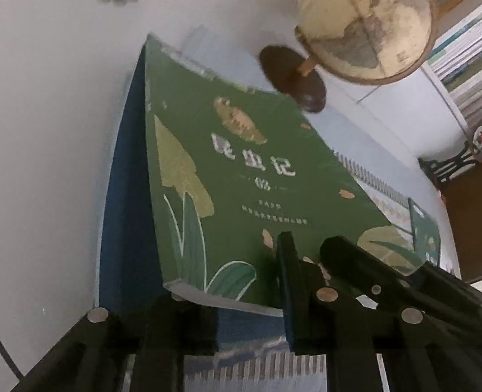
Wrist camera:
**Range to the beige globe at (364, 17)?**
23.3 centimetres

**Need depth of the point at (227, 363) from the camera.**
17.5 centimetres

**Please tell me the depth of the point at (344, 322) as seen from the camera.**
6.7 centimetres

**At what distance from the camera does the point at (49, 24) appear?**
20.0 centimetres

